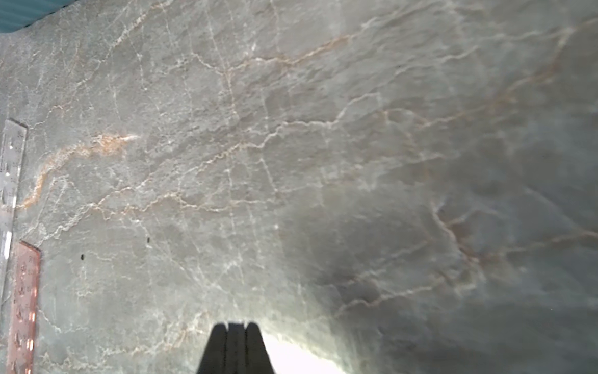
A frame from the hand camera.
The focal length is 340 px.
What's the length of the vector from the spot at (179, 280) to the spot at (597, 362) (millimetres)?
126mm
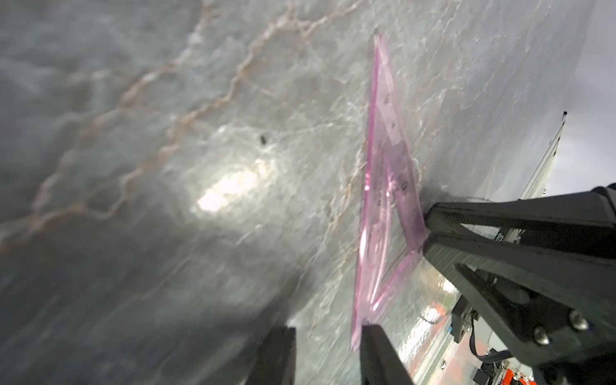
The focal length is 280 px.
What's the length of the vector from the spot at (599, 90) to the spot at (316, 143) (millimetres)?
536mm
